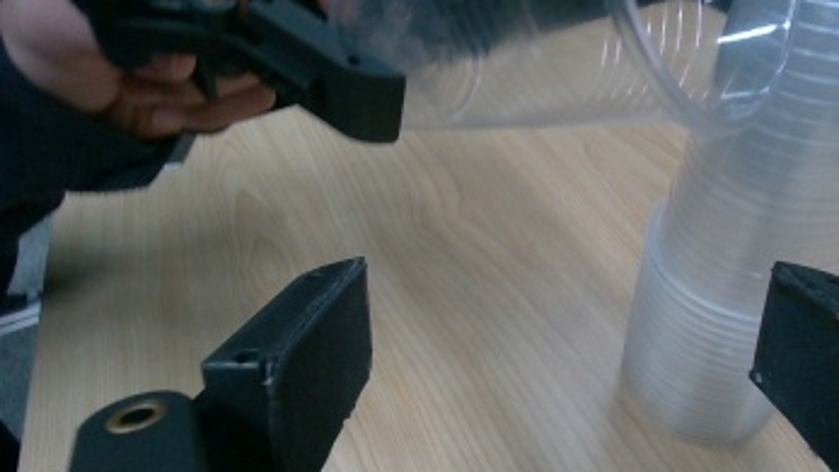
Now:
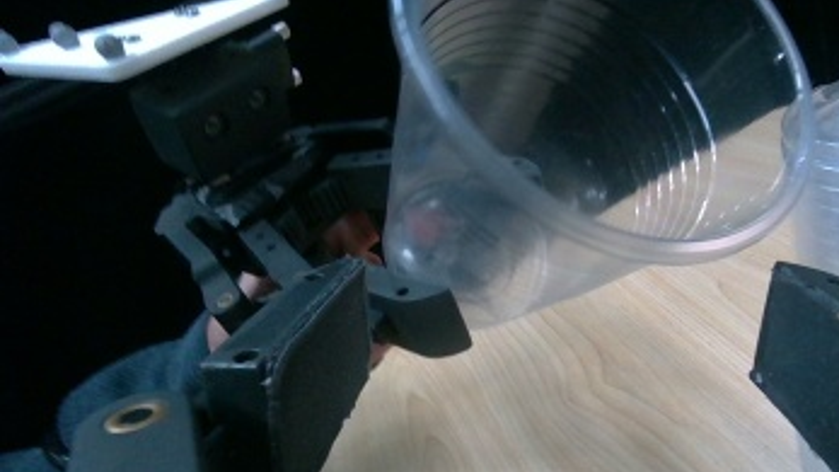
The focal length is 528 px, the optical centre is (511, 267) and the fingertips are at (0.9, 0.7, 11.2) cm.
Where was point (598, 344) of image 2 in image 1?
[459, 179]
